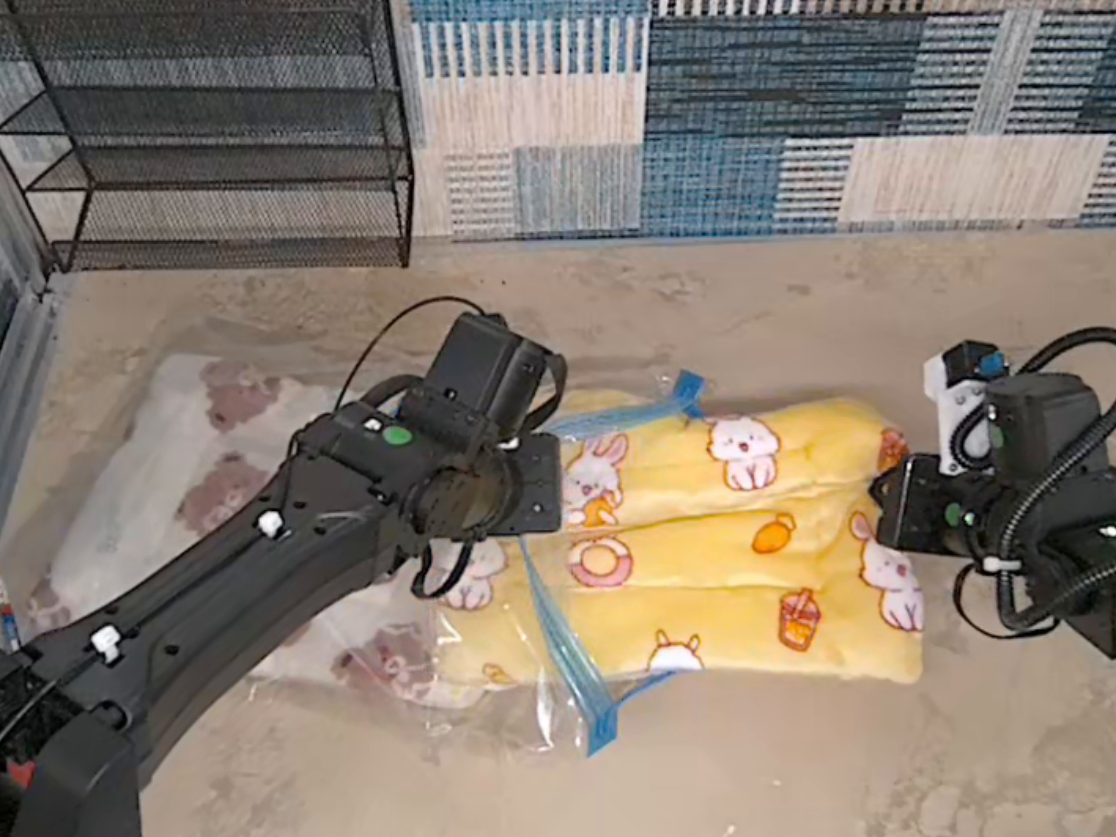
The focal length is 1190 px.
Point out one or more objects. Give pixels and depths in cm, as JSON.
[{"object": "black wire shelf rack", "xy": [184, 93], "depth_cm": 113.2}]
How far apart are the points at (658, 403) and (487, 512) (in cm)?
27.3
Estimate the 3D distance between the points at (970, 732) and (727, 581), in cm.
22.0
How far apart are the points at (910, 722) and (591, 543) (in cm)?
27.8
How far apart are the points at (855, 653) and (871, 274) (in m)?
0.462
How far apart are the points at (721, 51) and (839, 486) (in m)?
0.432
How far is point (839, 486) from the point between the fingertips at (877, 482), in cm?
3.0
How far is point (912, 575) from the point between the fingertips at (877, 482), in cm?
7.4
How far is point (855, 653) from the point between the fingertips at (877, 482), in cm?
13.0
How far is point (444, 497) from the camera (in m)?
0.618
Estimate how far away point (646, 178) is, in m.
1.207
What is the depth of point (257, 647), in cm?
52.6
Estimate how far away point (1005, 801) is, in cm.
87.0
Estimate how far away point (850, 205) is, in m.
1.242
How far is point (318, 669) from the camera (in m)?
0.908
